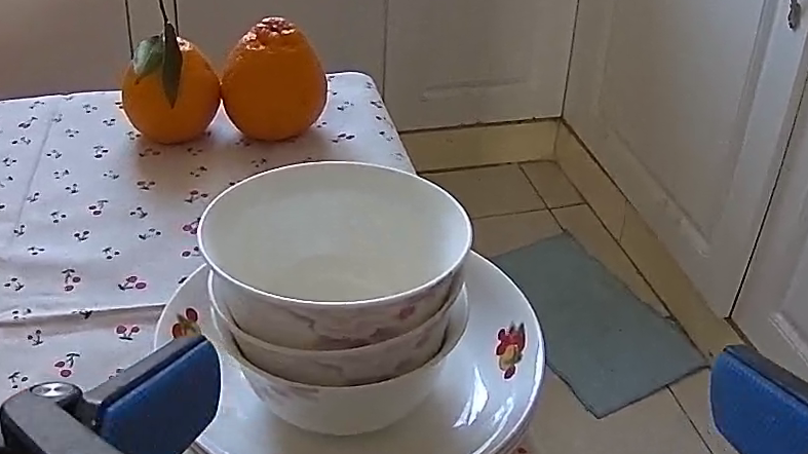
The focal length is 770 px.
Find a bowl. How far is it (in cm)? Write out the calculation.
Location: (325, 255)
Endpoints: (210, 266), (469, 242)
Apparent size = sqrt((469 - 210)^2 + (266 - 242)^2) = 260 px
Physical size ≈ 10.6 cm
Depth = focal length * physical size / apparent size = 770 * 10.6 / 260 = 31.4 cm
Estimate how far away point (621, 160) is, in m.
1.381
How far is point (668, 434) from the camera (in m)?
1.037
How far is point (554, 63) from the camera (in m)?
1.537
